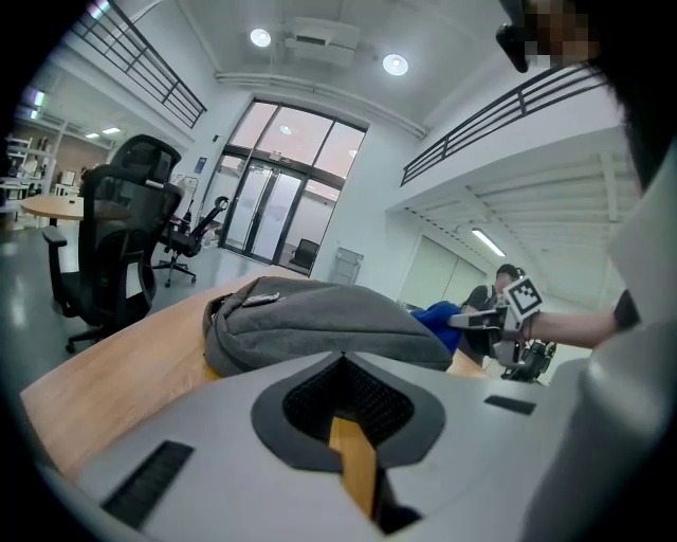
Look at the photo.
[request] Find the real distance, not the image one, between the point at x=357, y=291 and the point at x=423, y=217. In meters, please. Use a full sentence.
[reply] A straight line from the point at x=357, y=291 to the point at x=423, y=217 would be 4.366 m long.
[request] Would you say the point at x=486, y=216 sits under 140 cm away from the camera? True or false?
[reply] false
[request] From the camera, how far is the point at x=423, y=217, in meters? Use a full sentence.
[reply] The point at x=423, y=217 sits 3.815 m from the camera.
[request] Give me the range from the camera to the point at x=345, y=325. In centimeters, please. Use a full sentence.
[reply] The range from the camera to the point at x=345, y=325 is 22.3 cm.
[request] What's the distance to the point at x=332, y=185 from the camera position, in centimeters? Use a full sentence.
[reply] The depth of the point at x=332, y=185 is 378.4 cm.
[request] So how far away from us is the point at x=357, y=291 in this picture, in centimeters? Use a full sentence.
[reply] The distance between the lens and the point at x=357, y=291 is 32.2 cm.
